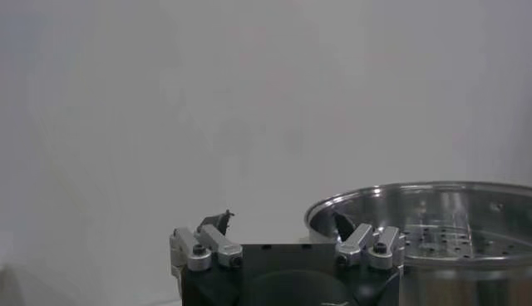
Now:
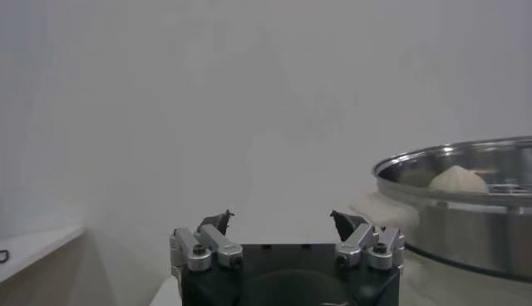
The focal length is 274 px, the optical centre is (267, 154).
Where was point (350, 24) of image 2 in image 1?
[298, 63]
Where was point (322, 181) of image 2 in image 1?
[270, 214]
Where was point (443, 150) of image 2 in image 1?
[374, 191]
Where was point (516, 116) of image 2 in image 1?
[448, 155]
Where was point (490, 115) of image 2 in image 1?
[426, 153]
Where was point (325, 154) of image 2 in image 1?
[273, 187]
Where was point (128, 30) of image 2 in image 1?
[72, 56]
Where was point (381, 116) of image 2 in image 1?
[327, 151]
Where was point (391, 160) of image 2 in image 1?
[325, 203]
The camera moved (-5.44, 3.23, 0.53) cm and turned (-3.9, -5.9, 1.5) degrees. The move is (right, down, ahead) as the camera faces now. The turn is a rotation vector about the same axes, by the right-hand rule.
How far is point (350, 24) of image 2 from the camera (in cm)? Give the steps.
Same point in image 1: (298, 63)
Lens distortion: small
Without the rotation = (298, 63) rotated by (3.9, 5.9, -1.5) degrees = (325, 39)
Parallax in x = 325 − 350 = -25 px
Pixels from centre = 325 − 267 = 58 px
Depth = (focal length × move right − pixels from centre × move ahead) ÷ parallax = (274 × (-5.44) − 58 × 0.53) ÷ (-25) = (-1490.56 − 30.74) ÷ (-25) = -1521.3 ÷ (-25) = 60.9 cm
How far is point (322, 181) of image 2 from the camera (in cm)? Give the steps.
Same point in image 1: (270, 214)
Lens distortion: small
Without the rotation = (270, 214) rotated by (3.9, 5.9, -1.5) degrees = (299, 195)
Parallax in x = 299 − 322 = -23 px
Pixels from centre = 299 − 267 = 32 px
Depth = (focal length × move right − pixels from centre × move ahead) ÷ parallax = (274 × (-5.44) − 32 × 0.53) ÷ (-23) = (-1490.56 − 16.96) ÷ (-23) = -1507.52 ÷ (-23) = 65.5 cm
